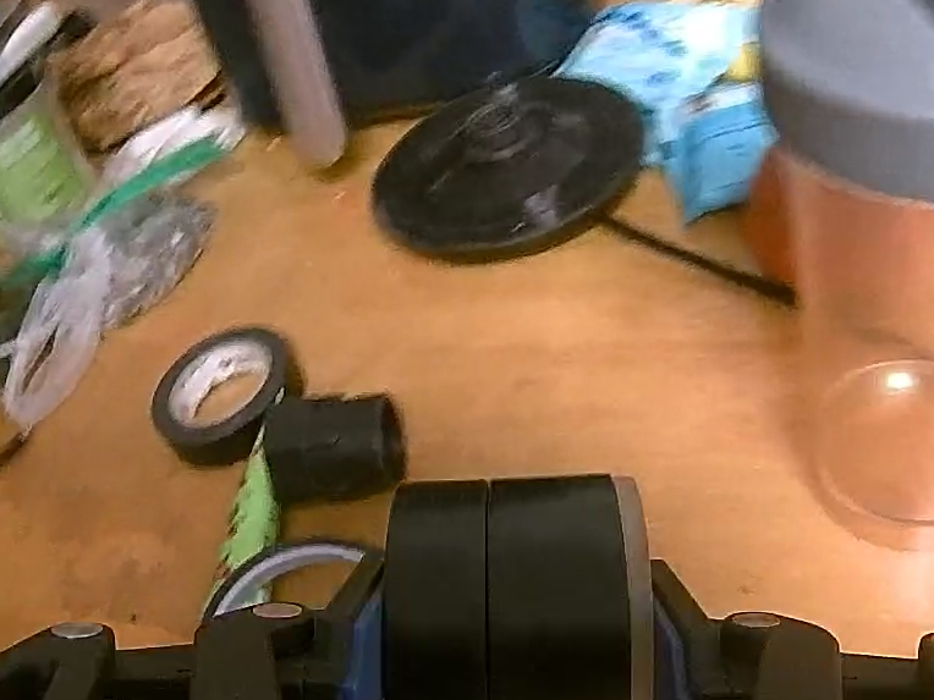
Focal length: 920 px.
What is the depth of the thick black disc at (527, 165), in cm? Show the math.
True span ≈ 14.5 cm
Opposite edges: (374, 212), (642, 131)
Span in pixels = sqrt((642 - 374)^2 + (212 - 131)^2) = 280 px
Depth = focal length * true span / span in pixels = 920 * 14.5 / 280 = 47.6 cm
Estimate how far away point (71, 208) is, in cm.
55.9
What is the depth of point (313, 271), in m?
0.476
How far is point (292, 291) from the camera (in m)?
0.469
